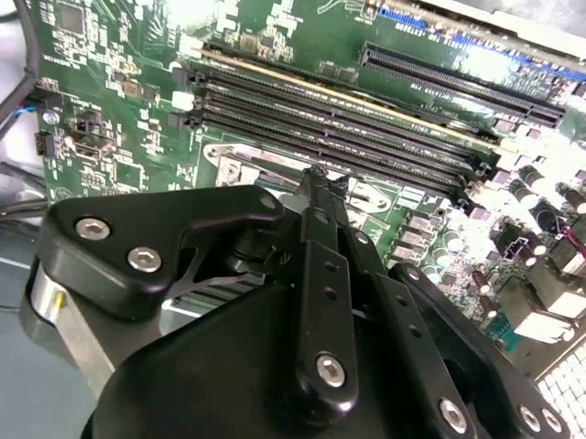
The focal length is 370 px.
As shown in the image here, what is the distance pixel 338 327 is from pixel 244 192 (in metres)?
0.05

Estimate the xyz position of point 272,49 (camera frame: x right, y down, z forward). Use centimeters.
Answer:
(-0.8, -7.5, 16.1)

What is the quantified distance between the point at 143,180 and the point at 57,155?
0.166 feet

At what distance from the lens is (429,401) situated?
6.4 cm

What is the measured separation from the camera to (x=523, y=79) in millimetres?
154

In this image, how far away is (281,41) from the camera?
0.521 ft

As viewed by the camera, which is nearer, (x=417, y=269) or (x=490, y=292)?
(x=417, y=269)

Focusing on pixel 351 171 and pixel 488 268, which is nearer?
pixel 351 171

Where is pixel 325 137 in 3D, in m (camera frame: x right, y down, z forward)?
(0.016, -0.039, 0.176)

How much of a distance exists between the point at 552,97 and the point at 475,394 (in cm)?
13.7

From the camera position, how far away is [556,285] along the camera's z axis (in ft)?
0.61

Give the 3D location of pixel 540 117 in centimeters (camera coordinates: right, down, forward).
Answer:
(10.7, -4.3, 15.4)

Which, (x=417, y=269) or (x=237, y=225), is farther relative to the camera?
(x=417, y=269)

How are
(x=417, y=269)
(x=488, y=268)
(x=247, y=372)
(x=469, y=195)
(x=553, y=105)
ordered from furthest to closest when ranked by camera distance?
(x=488, y=268)
(x=469, y=195)
(x=553, y=105)
(x=417, y=269)
(x=247, y=372)

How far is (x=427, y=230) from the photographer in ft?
0.66

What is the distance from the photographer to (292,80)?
13.5 centimetres

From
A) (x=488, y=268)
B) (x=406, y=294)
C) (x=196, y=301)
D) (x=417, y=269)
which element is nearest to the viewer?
(x=406, y=294)

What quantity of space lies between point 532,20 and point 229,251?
9.7cm

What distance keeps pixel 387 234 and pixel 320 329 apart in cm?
14.5

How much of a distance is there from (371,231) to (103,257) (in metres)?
0.16

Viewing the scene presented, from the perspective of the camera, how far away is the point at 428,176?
18.4 centimetres

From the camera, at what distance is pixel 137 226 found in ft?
0.26

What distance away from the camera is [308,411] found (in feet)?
0.19
